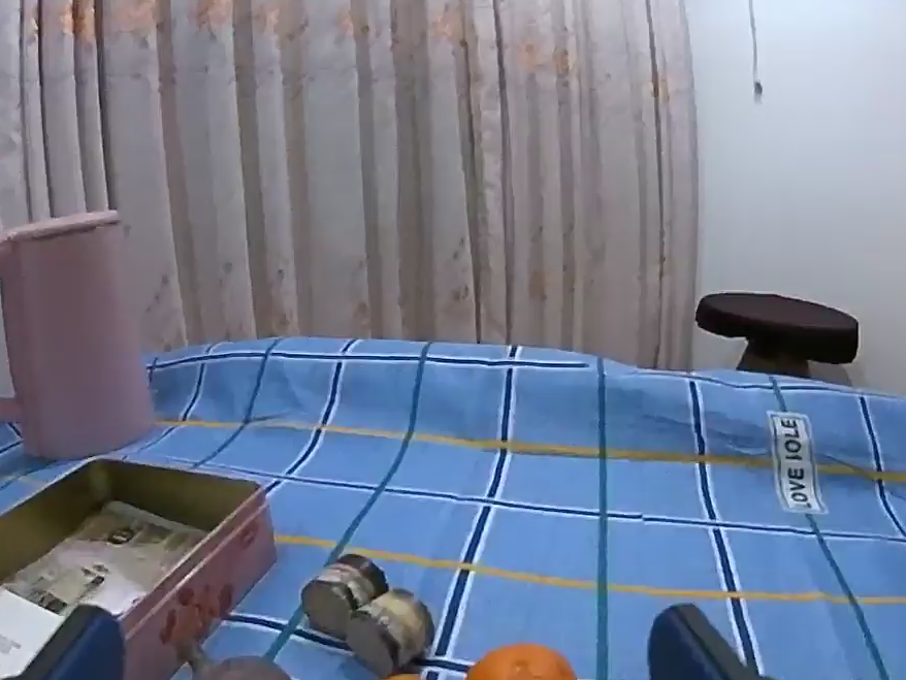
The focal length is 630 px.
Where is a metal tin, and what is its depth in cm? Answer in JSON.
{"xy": [392, 629], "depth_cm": 26.9}
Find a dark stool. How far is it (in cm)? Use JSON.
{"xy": [788, 332], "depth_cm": 173.5}
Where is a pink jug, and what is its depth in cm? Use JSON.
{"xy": [77, 401], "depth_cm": 52.6}
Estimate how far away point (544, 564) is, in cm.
35.0
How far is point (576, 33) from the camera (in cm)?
170.9
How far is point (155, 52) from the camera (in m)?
0.999
